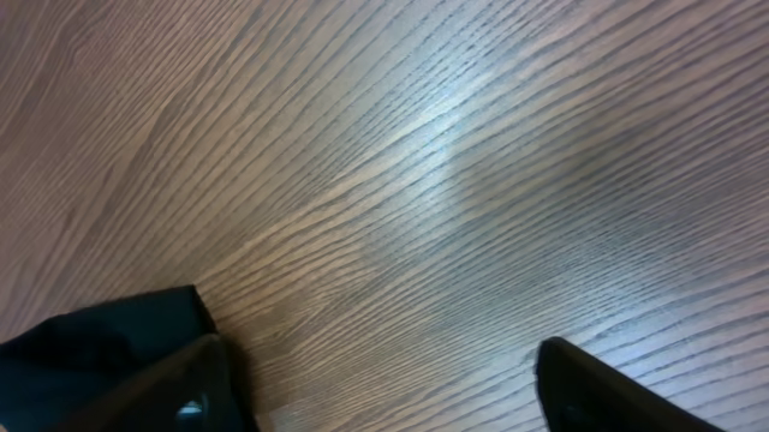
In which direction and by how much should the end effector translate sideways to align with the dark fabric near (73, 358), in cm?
Left: 27.8 cm
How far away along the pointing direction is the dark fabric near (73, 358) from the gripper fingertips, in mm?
Roughly 189 mm
